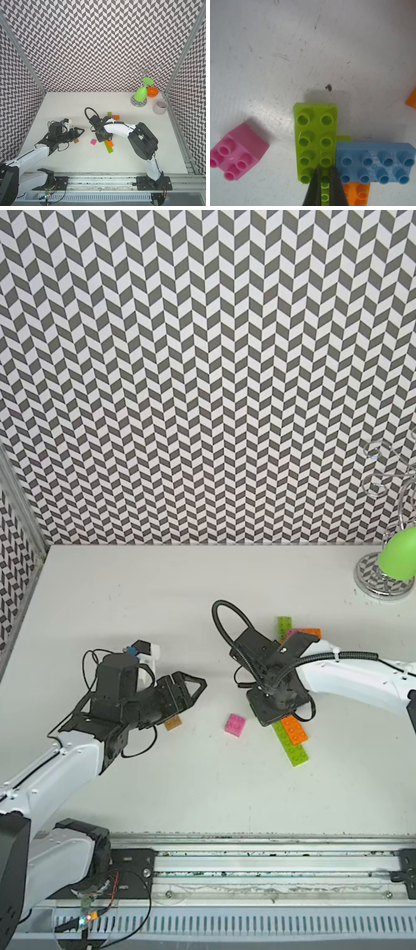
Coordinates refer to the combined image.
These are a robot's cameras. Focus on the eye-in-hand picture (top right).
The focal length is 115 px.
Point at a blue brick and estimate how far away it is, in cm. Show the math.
Position in the image: (375, 162)
Edges: (335, 163), (413, 164)
Size in the image = sqrt((413 - 335)^2 + (164 - 163)^2) = 78 px
Actual size ≈ 6.1 cm
Depth = focal length * actual size / size in the image = 115 * 6.1 / 78 = 9.0 cm
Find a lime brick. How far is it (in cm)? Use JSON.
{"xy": [315, 140], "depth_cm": 8.2}
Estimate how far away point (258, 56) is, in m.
0.085
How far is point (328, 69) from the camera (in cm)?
8.8
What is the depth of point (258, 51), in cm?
8.4
